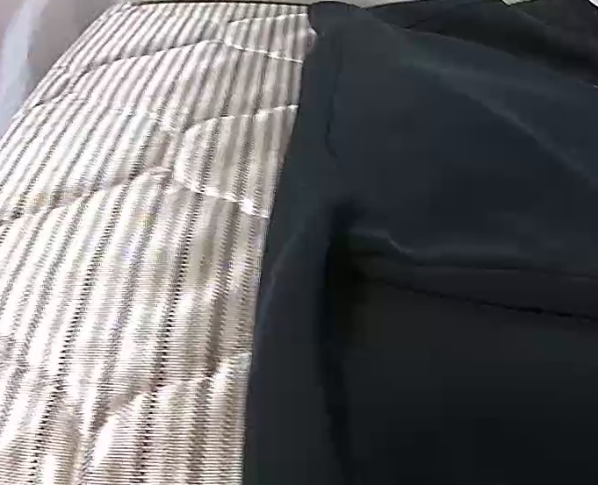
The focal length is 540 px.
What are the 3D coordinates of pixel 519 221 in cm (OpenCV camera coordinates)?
(7.9, -1.0, 18.4)

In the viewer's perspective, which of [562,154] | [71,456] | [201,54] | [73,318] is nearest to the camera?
[71,456]

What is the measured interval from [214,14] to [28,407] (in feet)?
1.026

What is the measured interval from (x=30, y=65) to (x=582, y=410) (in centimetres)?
41.6

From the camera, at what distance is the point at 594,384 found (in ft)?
0.483

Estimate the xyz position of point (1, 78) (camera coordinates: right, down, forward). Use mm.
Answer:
(-227, -137, 356)

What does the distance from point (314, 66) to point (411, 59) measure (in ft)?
0.158

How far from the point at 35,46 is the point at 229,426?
0.358 m

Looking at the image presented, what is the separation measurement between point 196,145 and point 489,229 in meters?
0.132

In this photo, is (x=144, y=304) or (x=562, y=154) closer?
(x=144, y=304)

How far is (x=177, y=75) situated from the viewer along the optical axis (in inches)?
11.33

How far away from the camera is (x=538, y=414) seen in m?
0.140

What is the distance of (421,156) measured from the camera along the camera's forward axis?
0.664 feet

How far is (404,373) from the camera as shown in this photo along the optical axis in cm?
14.8

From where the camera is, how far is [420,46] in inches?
11.10

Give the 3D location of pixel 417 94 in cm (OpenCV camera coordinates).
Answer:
(5.1, -6.8, 23.1)

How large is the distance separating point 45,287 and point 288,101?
0.156 metres

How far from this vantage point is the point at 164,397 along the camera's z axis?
0.145 metres

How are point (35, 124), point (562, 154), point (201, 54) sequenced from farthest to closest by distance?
point (201, 54) → point (35, 124) → point (562, 154)

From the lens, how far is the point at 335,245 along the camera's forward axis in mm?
162

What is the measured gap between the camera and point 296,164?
20.0cm

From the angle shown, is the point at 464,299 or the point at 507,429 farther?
the point at 464,299

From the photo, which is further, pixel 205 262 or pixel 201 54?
pixel 201 54
